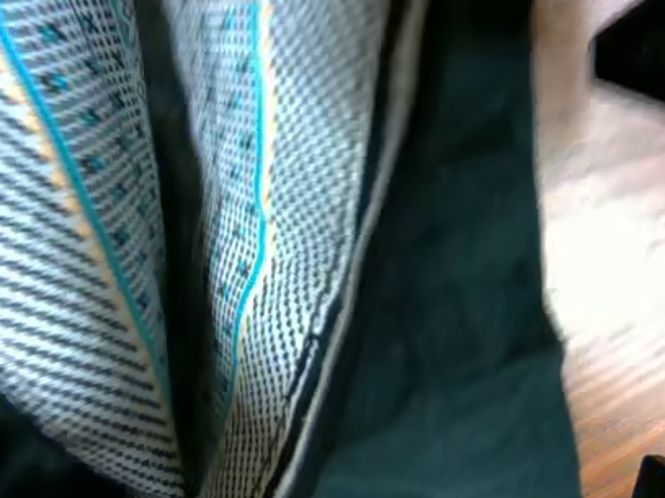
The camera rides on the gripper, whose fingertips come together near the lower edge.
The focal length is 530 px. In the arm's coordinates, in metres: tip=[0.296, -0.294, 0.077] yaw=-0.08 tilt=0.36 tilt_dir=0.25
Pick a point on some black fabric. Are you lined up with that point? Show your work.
Black fabric: at (464, 376)
Going straight down, the gripper lands at: (289, 314)
Gap right in the picture ≈ 0.066 m
Gap up in the picture ≈ -0.035 m
Picture right, in the arm's axes = (cos(yaw), sin(yaw)) = (cos(-0.08), sin(-0.08)) = (0.997, -0.080)
Picture up, in the arm's axes = (-sin(yaw), cos(yaw)) = (0.080, 0.997)
Move = gap right × picture right + gap up × picture up = 0.066 × (0.997, -0.080) + (-0.035) × (0.080, 0.997) = (0.063, -0.040) m
New position = tip + move = (0.296, -0.294) + (0.063, -0.040) = (0.359, -0.334) m
Length of the move = √(0.063² + (-0.040)²) = 0.075 m
Lined up (within 0.02 m)? 0.075 ≥ 0.02, so no
